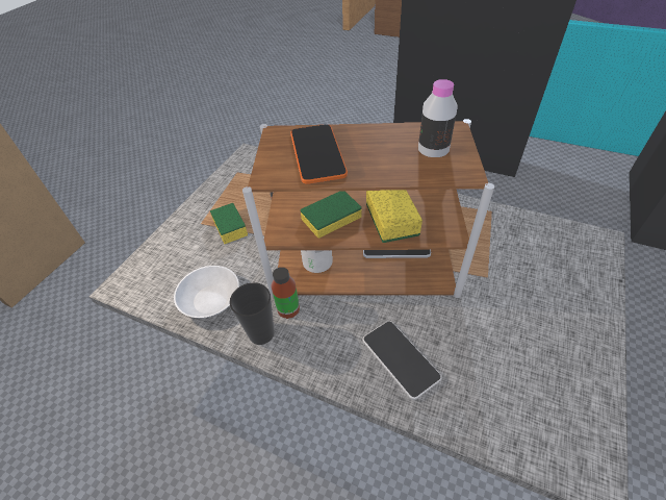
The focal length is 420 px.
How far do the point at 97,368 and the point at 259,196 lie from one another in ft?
2.990

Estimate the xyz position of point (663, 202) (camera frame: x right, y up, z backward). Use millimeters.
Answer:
(1232, 177, -1551)

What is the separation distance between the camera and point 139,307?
2.835ft

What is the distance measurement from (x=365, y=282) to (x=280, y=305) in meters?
0.189

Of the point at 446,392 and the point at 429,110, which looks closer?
the point at 429,110

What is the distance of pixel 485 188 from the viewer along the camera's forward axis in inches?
25.06

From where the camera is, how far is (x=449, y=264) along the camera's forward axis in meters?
0.896

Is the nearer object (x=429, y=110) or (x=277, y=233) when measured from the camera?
(x=429, y=110)

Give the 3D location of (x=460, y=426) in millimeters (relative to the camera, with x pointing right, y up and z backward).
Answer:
(207, -287, -676)

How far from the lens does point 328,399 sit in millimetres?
723

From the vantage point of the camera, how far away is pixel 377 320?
81.8 cm

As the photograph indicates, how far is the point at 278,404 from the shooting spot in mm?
1331

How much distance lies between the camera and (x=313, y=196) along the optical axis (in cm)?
85.3

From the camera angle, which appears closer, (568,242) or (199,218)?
(568,242)

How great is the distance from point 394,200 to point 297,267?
0.270 metres

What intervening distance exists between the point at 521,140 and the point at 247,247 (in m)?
1.484

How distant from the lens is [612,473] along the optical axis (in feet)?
2.037
